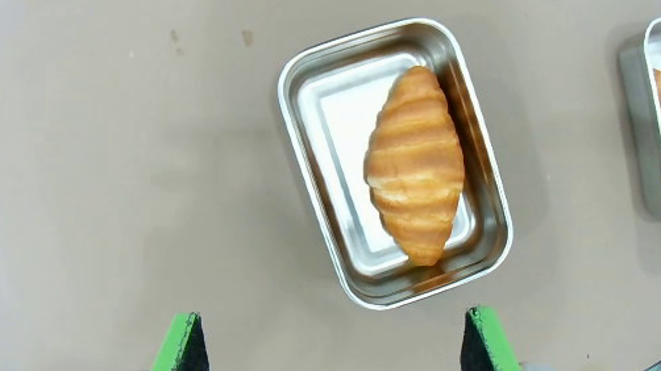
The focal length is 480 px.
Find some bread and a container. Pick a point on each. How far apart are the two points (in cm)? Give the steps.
Bread: pixel (414, 158), depth ~ 32.2 cm
Container: pixel (335, 84), depth ~ 35.6 cm
Gap in the image plane ~ 7.9 cm
Depth gap = 35.6 - 32.2 = 3.4 cm
Straight-line distance = sqrt(gap in the image plane**2 + depth gap**2) = sqrt(7.9**2 + 3.4**2) = 8.6 cm
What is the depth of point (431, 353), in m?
0.383
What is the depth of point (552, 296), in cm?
38.0
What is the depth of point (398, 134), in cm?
32.9
